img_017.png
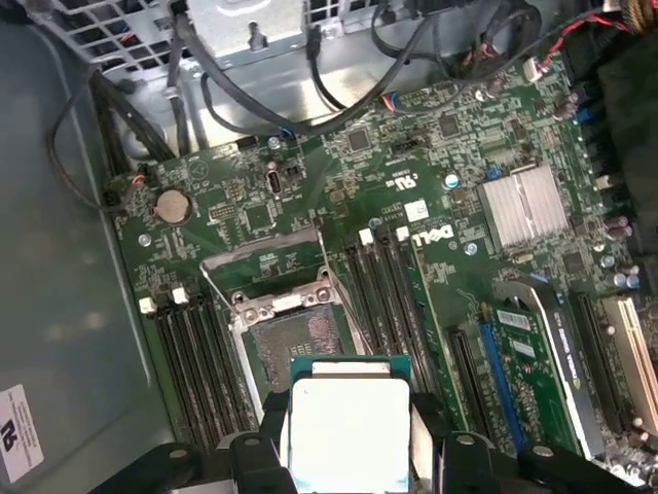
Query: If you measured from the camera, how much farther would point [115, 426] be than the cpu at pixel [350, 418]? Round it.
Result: ~6 centimeters
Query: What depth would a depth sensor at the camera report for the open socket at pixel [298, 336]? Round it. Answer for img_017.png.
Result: ~25 centimeters
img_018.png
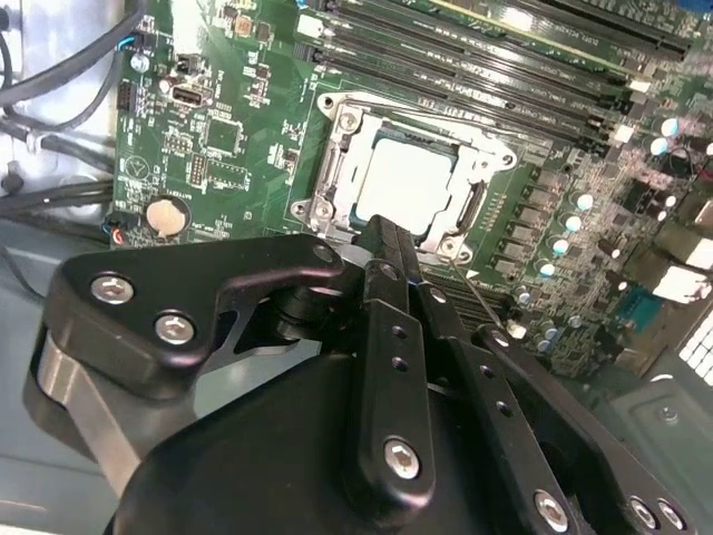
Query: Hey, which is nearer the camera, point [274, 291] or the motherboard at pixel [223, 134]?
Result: Point [274, 291]
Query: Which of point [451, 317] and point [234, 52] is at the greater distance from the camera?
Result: Point [234, 52]
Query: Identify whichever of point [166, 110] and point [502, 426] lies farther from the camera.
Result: Point [166, 110]
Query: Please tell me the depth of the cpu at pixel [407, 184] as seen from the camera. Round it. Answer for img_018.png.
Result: ~22 centimeters
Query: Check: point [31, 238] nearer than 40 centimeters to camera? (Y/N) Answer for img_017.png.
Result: Y
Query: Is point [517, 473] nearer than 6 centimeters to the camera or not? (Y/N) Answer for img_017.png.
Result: N
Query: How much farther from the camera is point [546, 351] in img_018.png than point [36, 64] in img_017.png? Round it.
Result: 5 centimeters
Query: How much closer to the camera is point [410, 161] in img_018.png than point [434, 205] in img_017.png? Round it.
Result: 4 centimeters
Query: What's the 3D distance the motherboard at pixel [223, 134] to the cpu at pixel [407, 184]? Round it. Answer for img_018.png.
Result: ~10 centimeters
